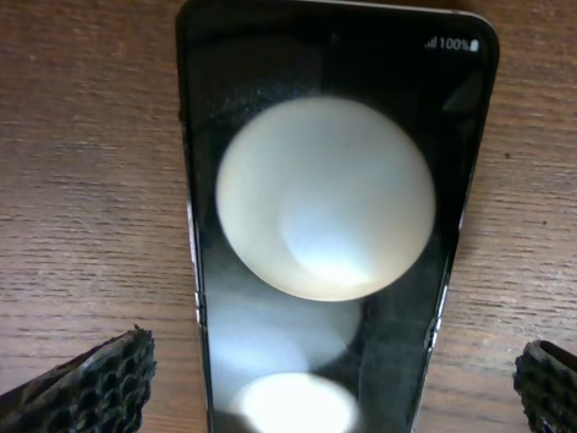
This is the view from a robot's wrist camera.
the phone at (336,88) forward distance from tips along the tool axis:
2.4cm
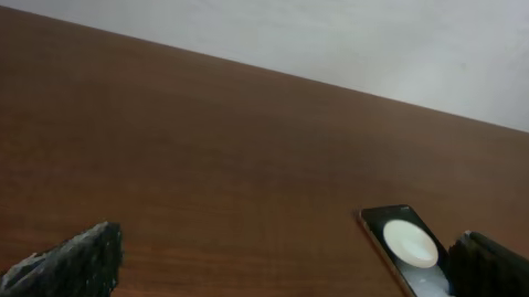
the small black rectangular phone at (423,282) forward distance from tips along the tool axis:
15.1cm
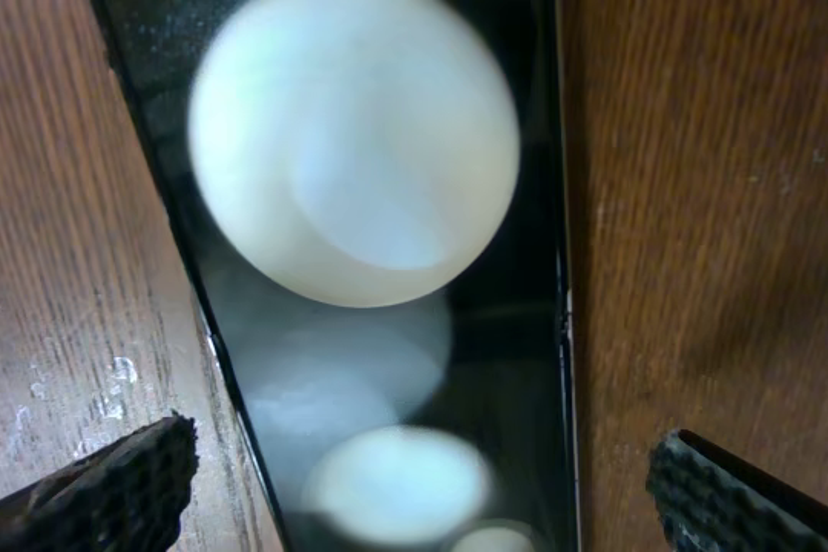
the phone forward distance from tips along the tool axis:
1.4cm
